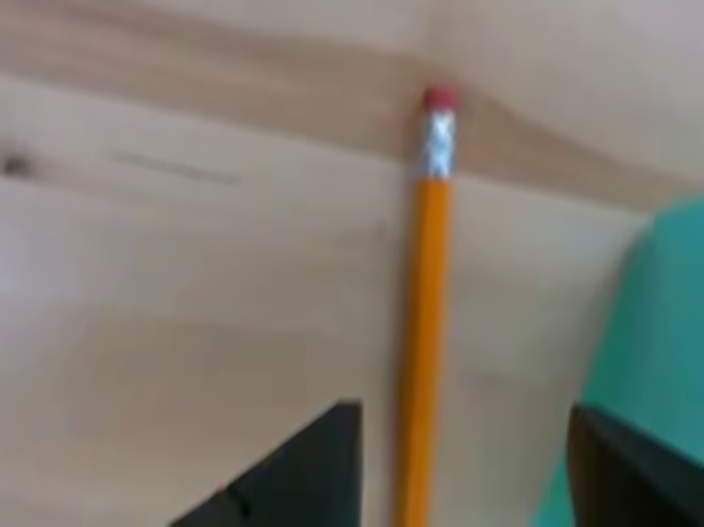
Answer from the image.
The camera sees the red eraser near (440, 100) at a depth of 15.4 centimeters.
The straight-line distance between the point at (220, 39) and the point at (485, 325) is 8.4 centimeters.
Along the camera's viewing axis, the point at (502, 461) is 16.0 centimeters out.
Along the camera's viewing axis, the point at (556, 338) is 16.0 centimeters out.
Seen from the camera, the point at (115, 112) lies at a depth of 15.2 centimeters.
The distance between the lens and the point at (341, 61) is 15.4 centimeters.
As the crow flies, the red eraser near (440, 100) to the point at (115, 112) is 6.8 centimeters.
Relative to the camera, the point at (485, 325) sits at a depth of 15.9 centimeters.
